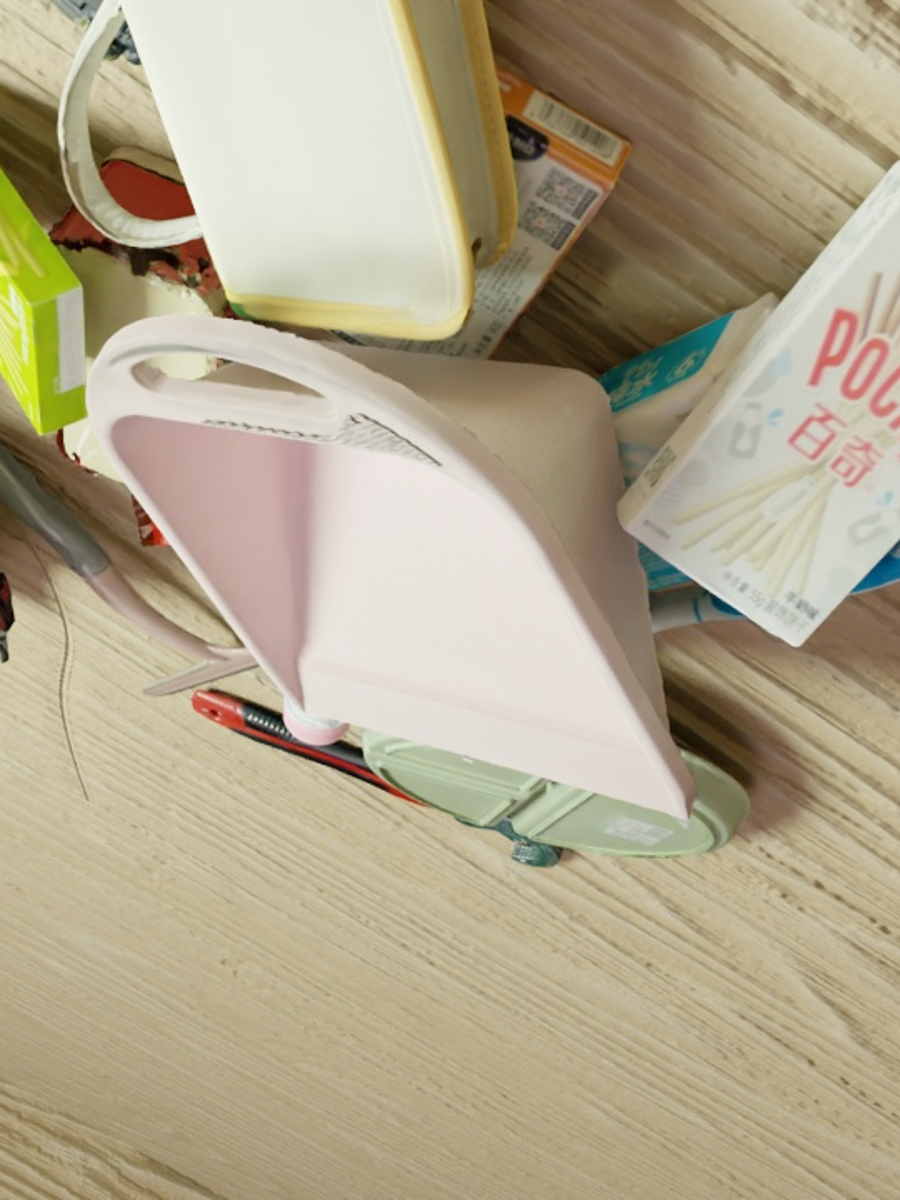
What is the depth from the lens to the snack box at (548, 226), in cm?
61.1
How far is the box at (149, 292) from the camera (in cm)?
70.4
